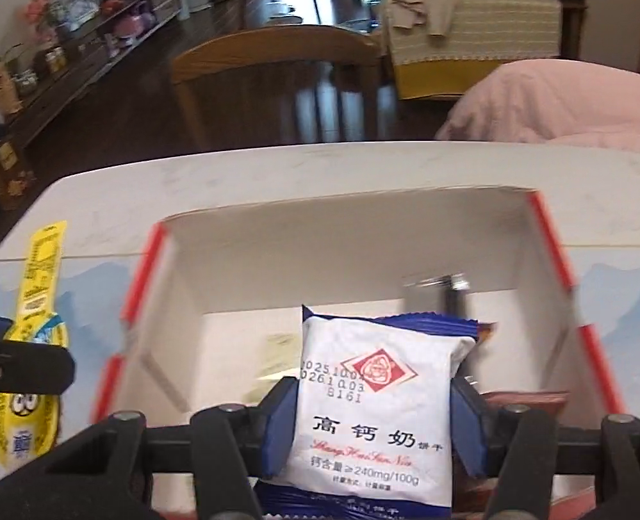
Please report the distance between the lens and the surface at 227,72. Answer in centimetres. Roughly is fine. The distance between the lens and the surface at 227,72 is 94 centimetres.
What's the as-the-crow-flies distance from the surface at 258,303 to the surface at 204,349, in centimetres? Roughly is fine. The Euclidean distance from the surface at 258,303 to the surface at 204,349 measures 6 centimetres.
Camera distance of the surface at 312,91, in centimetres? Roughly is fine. The depth of the surface at 312,91 is 244 centimetres.
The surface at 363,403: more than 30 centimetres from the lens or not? Nope
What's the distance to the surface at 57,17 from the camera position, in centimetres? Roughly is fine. The surface at 57,17 appears at a camera distance of 260 centimetres.
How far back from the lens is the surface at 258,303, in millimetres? The distance from the camera to the surface at 258,303 is 404 millimetres.
